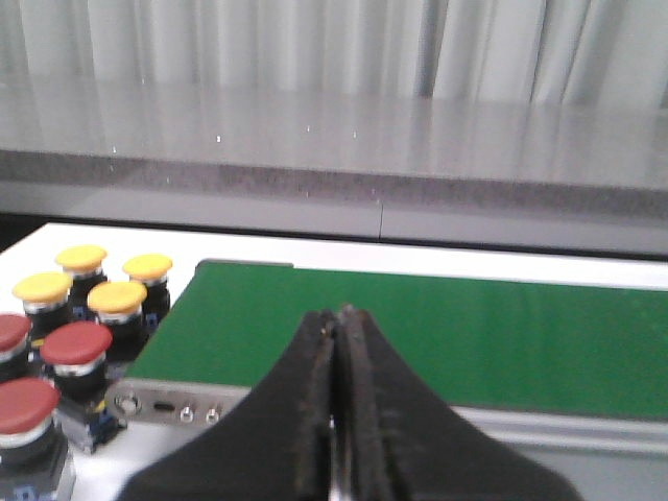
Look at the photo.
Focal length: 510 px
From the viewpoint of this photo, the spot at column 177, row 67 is 1.02 meters away.
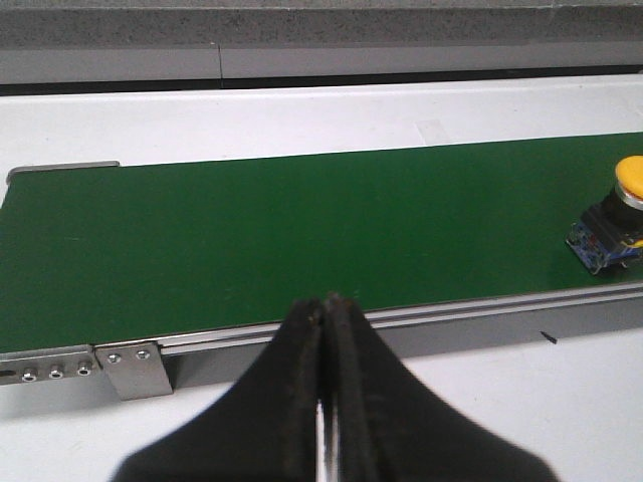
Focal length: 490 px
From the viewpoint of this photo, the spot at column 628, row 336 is 0.38 meters away.
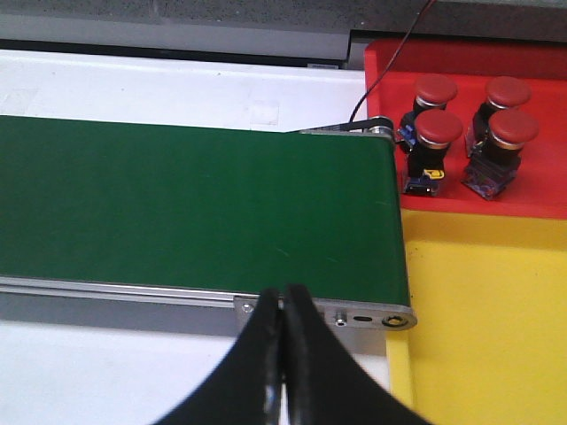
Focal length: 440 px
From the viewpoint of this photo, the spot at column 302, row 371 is 0.07 meters away.
